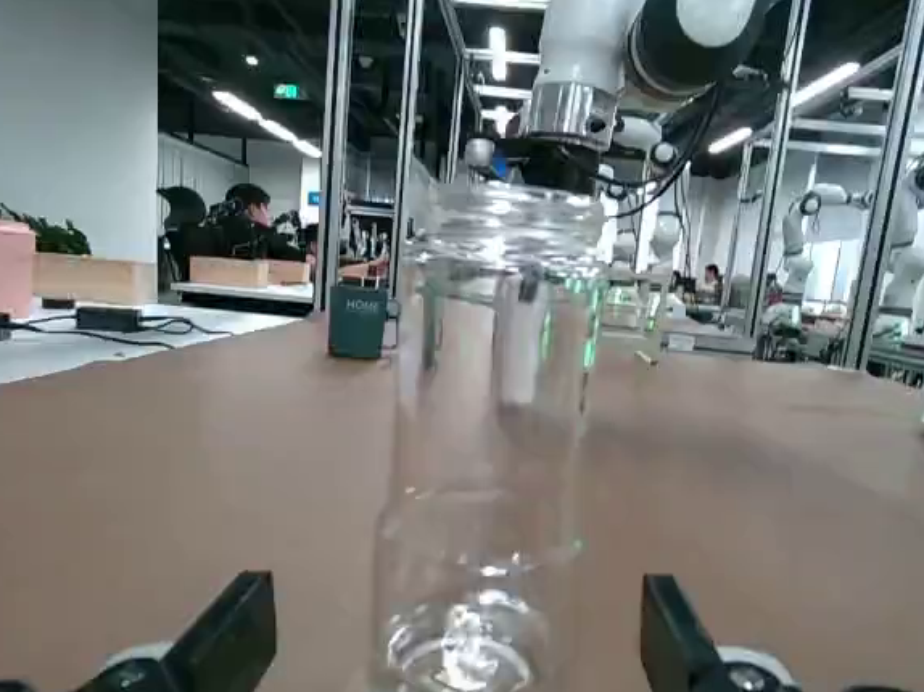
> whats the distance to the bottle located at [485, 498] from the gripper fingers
0.02 m
